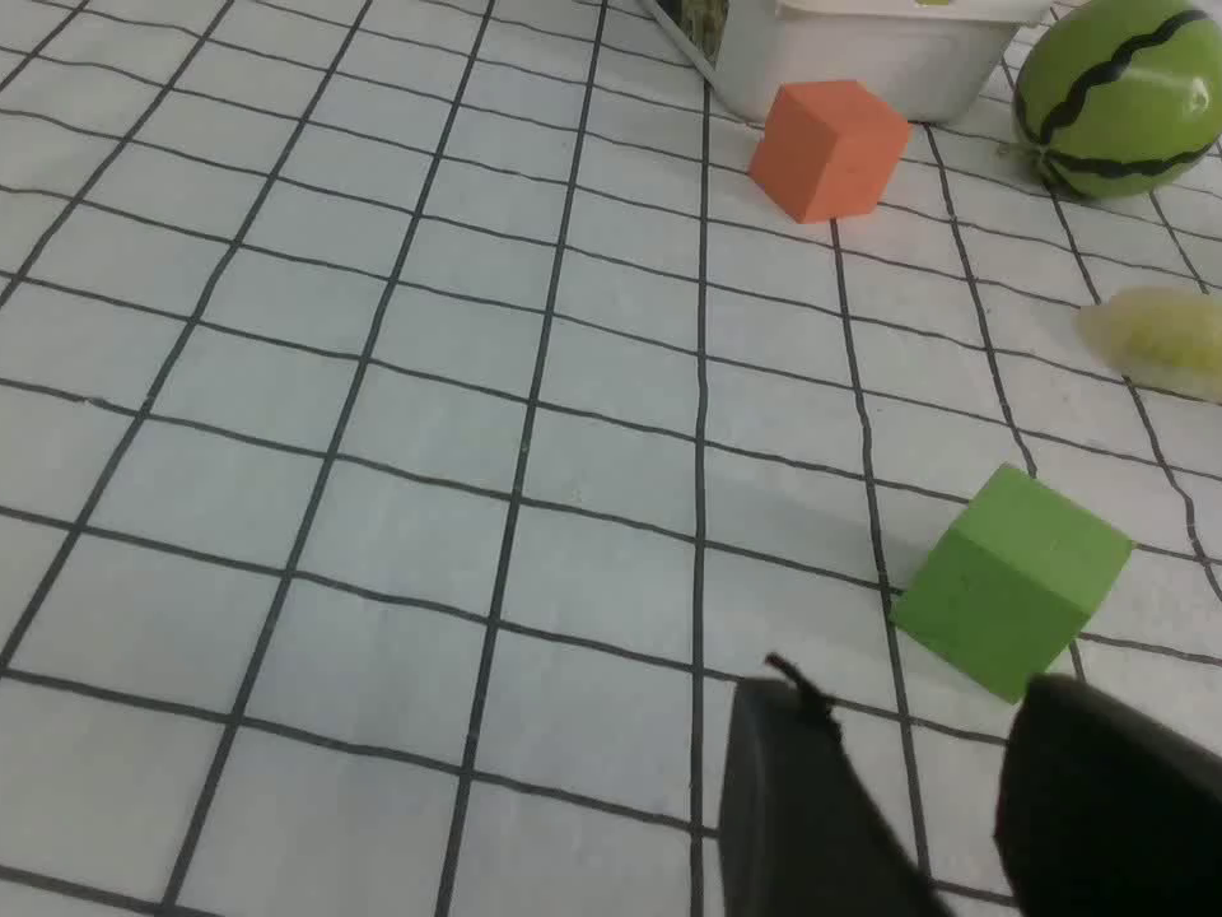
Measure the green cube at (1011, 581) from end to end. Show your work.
Physical size ≈ 4.7 cm
Edges: (953, 666), (1068, 500)
Size in the image = sqrt((1068 - 953)^2 + (666 - 500)^2) = 202 px
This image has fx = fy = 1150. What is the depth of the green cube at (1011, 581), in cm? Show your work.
Distance from the camera = focal length * physical size / size in the image = 1150 * 4.7 / 202 = 26.8 cm
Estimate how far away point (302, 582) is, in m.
0.260
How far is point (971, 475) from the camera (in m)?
0.333
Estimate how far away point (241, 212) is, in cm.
36.1
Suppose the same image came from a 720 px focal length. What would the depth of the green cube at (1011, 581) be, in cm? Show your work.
Distance from the camera = focal length * physical size / size in the image = 720 * 4.7 / 202 = 16.8 cm
